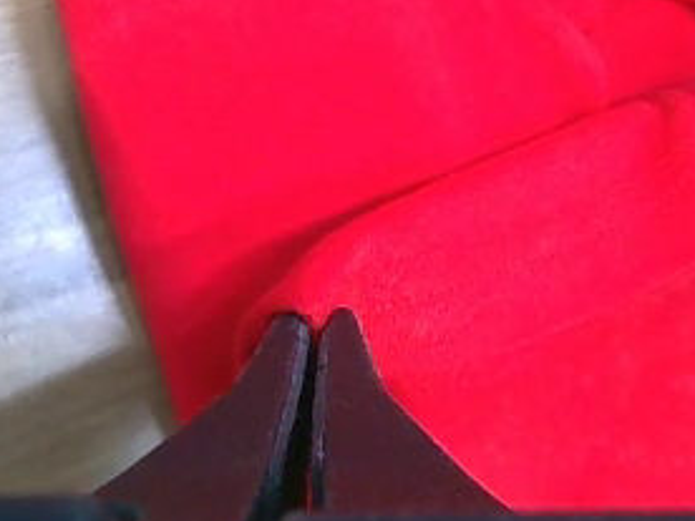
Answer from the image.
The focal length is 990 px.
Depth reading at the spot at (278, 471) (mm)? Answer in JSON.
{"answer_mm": 89}
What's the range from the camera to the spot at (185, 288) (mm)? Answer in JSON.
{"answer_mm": 163}
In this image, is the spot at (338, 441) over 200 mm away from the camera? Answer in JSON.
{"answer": false}
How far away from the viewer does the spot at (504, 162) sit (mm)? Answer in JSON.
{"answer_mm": 186}
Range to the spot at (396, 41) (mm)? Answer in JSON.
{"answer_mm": 182}
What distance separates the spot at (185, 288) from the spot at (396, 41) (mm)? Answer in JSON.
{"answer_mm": 61}
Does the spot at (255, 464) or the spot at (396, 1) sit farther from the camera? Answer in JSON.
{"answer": "spot at (396, 1)"}
